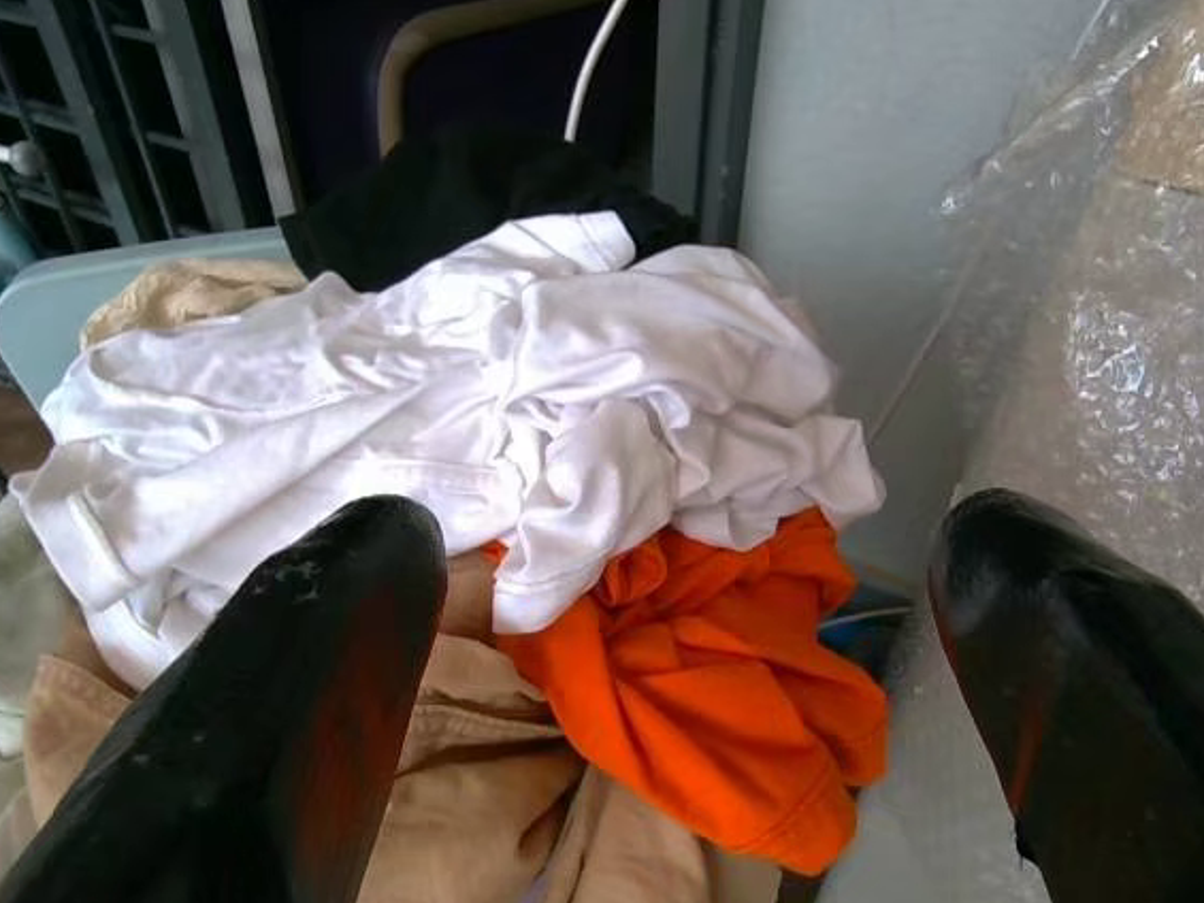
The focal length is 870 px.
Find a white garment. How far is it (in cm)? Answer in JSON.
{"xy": [570, 405], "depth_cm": 28.5}
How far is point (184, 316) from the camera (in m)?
0.439
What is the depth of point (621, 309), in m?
0.294
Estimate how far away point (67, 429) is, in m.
0.346
